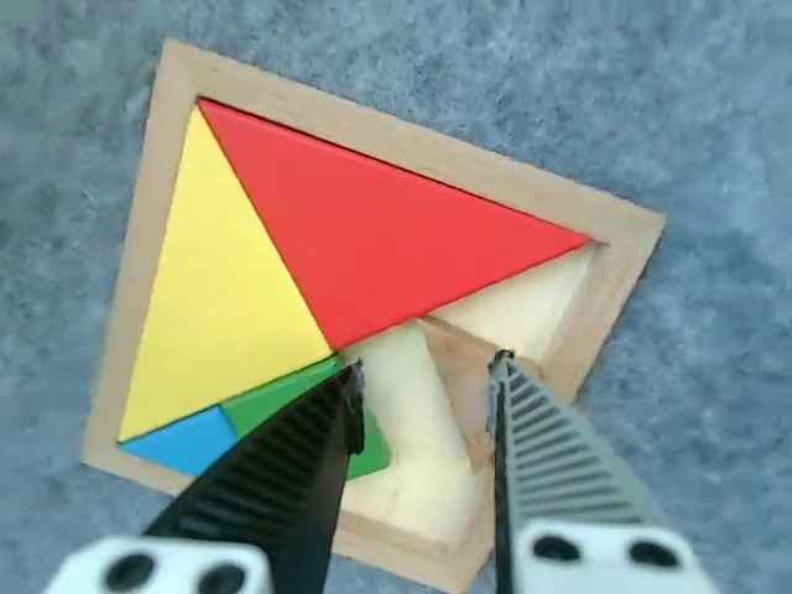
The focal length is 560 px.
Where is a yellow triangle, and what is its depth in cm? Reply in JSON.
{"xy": [229, 327], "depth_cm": 14.6}
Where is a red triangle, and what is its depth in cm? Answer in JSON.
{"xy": [380, 244], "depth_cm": 13.5}
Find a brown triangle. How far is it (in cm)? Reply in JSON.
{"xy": [460, 353], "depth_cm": 14.4}
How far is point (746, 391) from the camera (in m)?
0.146
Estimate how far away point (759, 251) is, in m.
0.135
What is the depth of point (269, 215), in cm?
13.6
